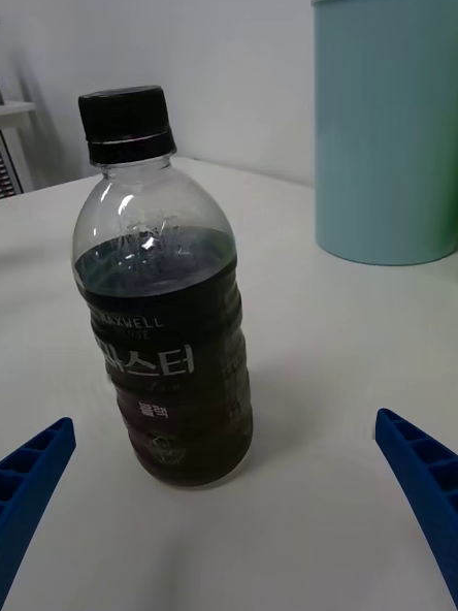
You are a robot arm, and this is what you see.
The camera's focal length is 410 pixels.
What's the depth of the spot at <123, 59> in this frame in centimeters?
96.7
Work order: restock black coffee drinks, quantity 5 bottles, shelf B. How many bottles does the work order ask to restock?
5 bottles
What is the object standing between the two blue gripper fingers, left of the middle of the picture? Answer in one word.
Bottle
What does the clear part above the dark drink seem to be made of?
Clear plastic
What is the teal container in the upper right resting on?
The teal container is resting on a white surface.
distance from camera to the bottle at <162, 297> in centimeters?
14.6
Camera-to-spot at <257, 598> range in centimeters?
16.5
